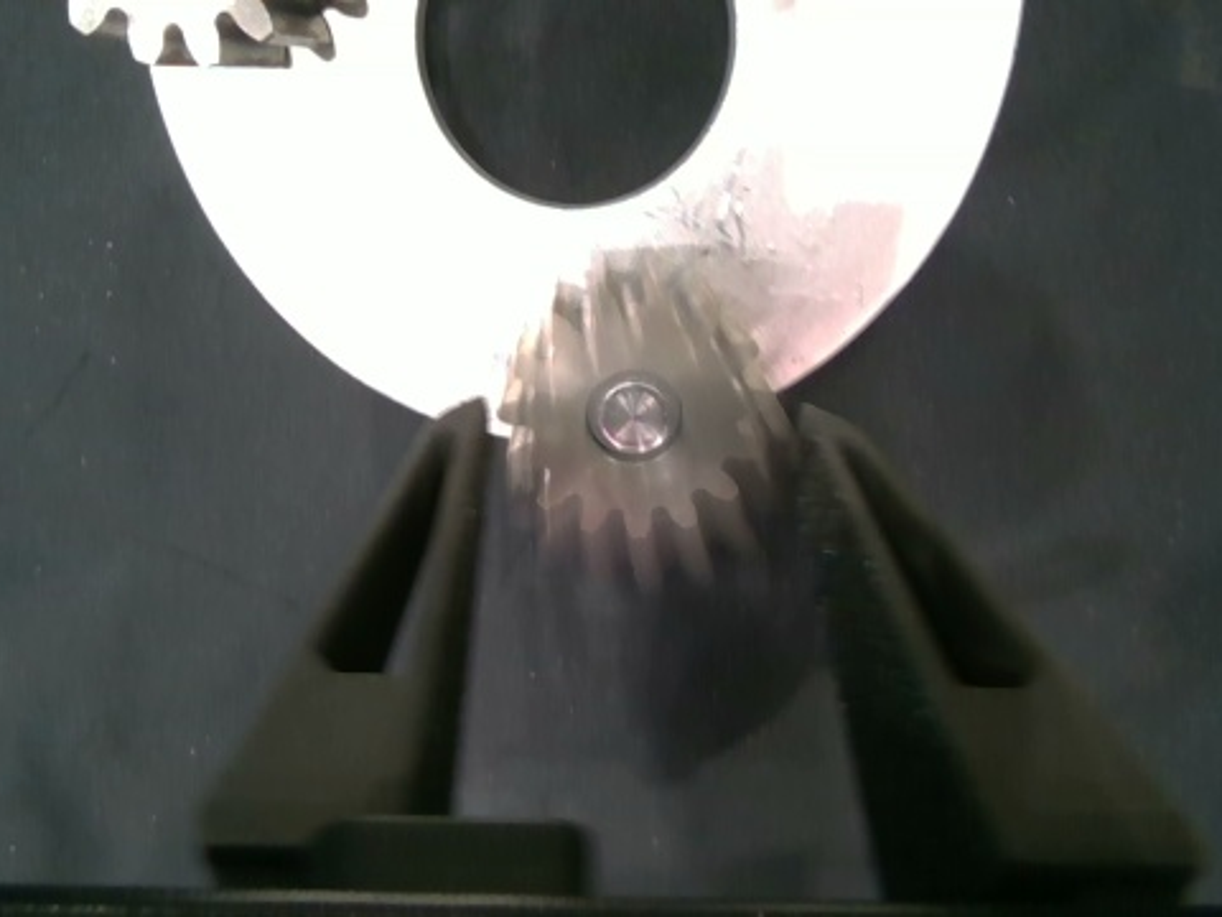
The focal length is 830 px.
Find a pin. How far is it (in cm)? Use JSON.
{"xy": [632, 416], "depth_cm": 11.2}
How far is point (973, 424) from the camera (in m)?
0.167
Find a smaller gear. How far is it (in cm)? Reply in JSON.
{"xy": [645, 520], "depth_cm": 11.5}
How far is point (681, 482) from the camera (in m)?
0.113
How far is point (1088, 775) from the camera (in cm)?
6.9
